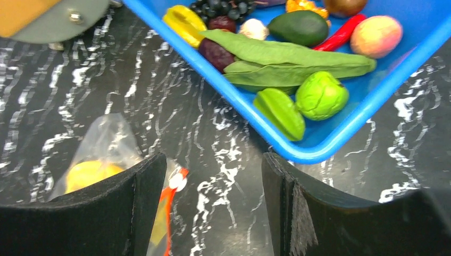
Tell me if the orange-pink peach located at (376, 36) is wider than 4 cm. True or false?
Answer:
true
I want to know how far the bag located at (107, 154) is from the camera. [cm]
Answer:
42.7 cm
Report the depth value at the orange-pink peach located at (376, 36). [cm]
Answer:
33.7 cm
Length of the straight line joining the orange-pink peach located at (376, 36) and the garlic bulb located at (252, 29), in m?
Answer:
0.188 m
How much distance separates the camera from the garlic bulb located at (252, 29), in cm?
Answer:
39.0 cm
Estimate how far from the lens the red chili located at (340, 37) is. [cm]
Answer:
38.1 cm
